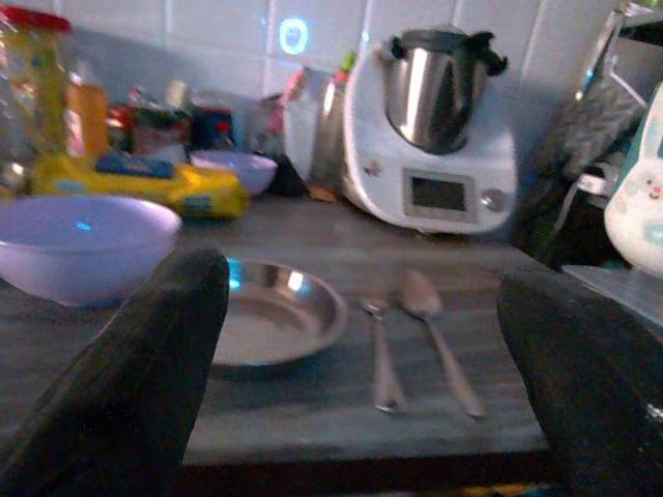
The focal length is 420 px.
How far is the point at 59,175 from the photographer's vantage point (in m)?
0.480

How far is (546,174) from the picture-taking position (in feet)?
2.837

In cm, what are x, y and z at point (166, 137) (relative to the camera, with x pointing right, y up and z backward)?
(-27.0, 17.8, -67.9)

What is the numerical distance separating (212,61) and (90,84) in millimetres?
261

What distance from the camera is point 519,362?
3.60 inches

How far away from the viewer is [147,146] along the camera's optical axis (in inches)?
26.37

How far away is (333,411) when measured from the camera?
0.268 m

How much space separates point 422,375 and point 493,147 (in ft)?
1.704

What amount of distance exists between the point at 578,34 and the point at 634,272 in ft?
1.874

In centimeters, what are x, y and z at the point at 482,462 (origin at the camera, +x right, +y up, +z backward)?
(9.3, -13.4, -26.2)

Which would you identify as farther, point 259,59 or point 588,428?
point 259,59

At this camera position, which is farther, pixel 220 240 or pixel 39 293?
pixel 220 240

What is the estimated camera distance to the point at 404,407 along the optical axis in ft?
0.910

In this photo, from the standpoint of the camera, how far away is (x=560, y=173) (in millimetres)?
839

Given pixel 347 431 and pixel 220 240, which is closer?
pixel 347 431

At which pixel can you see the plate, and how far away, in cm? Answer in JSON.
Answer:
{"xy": [271, 322], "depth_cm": 34.4}

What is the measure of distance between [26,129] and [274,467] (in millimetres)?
723

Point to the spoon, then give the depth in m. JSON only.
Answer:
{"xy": [437, 337], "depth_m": 0.356}

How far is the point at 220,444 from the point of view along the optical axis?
0.238m

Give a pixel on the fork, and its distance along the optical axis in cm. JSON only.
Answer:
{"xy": [382, 352], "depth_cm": 32.6}
